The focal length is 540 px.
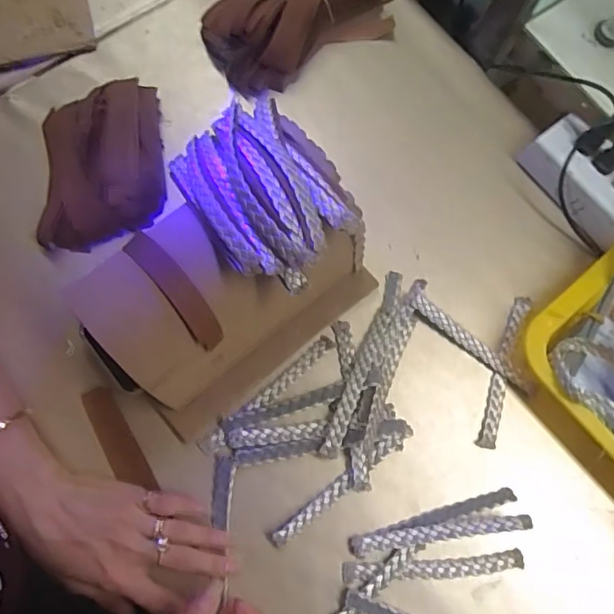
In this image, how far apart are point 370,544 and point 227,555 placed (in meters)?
0.11

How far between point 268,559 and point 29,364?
0.818ft

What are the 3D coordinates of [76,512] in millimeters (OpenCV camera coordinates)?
(-165, 147, 383)

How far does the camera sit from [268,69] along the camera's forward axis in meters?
0.50

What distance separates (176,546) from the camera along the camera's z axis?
15.22 inches

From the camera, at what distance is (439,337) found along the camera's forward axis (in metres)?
0.46

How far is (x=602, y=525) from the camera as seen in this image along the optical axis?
43.4cm

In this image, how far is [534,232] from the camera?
50.3 cm

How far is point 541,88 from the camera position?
20.46 inches

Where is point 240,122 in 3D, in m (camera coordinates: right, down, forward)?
(-0.045, -0.126, 0.366)

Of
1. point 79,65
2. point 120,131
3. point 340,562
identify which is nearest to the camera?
point 340,562

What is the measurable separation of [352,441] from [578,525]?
0.20 meters

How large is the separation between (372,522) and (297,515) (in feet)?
0.20

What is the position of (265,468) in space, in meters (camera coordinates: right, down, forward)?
(-0.033, 0.129, 0.430)

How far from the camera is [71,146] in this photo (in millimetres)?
463

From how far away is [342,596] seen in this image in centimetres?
40.6

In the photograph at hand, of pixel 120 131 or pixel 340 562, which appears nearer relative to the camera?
pixel 340 562

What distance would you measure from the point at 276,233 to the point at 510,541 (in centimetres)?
30.6

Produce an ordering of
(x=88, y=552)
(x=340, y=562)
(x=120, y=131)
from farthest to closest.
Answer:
(x=120, y=131) > (x=340, y=562) > (x=88, y=552)

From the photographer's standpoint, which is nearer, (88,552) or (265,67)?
(88,552)

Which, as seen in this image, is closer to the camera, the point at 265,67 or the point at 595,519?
the point at 595,519

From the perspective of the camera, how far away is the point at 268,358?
0.44 meters

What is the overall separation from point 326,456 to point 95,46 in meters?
0.44
